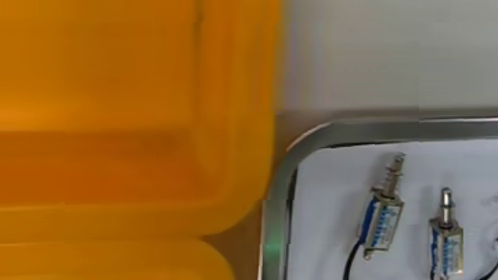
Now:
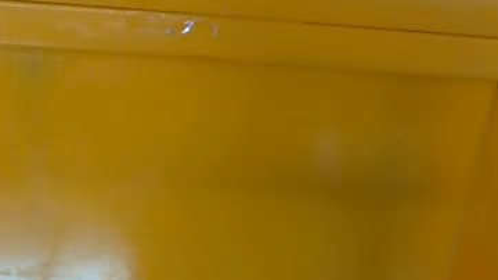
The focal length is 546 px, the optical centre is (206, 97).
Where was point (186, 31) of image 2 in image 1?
out of view
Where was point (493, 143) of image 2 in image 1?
[174, 278]
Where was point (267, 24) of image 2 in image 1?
out of view
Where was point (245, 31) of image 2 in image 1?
out of view
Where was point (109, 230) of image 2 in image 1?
out of view
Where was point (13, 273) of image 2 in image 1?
out of view
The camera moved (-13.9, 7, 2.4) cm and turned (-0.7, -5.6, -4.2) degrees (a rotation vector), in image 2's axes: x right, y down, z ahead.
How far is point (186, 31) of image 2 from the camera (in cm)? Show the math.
Same point in image 1: out of view, so can't triangulate
Estimated depth ≈ 18.9 cm
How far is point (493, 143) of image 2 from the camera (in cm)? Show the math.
Same point in image 1: (174, 278)
Lens distortion: small
With the camera's turn undone = (174, 278) rotated by (0.7, 5.6, 4.2) degrees = (215, 269)
Parallax in x = 215 − 493 = -278 px
Pixels from centre = 215 − 206 = 9 px
Depth = (focal length × move right − pixels from centre × move ahead) ÷ parallax = (546 × (-13.9) − 9 × 2.4) ÷ (-278) = (-7589.4 − 21.6) ÷ (-278) = -7611 ÷ (-278) = 27.4 cm
